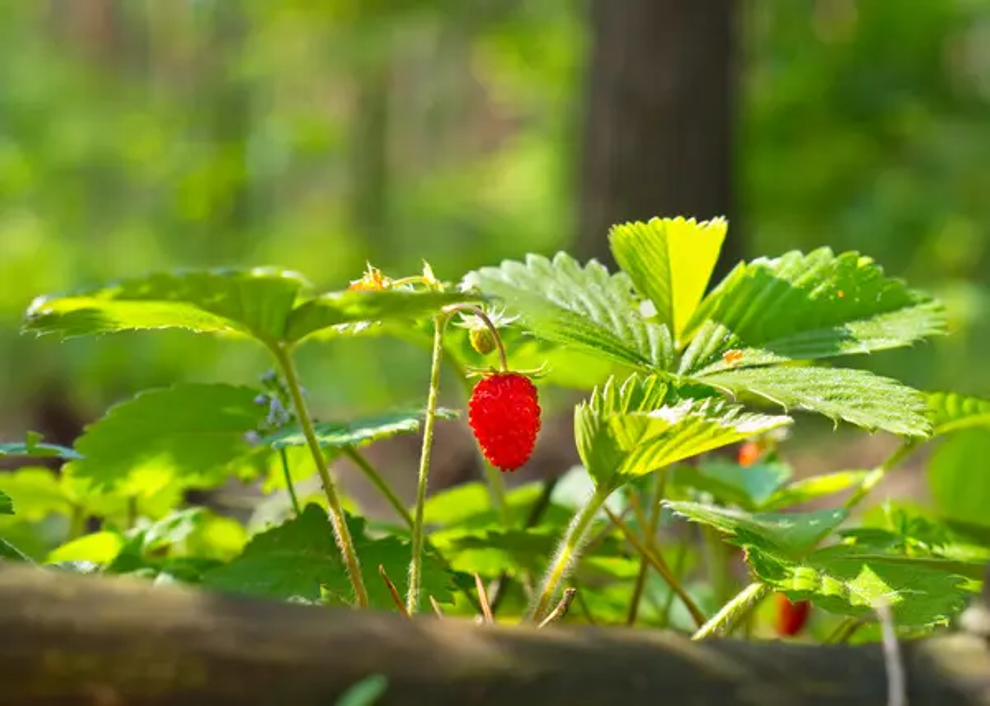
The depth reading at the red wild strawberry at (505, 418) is 0.295 metres.
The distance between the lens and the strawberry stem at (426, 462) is 0.288 metres.
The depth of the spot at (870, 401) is 0.296 metres.
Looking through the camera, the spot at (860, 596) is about 0.282 metres away.
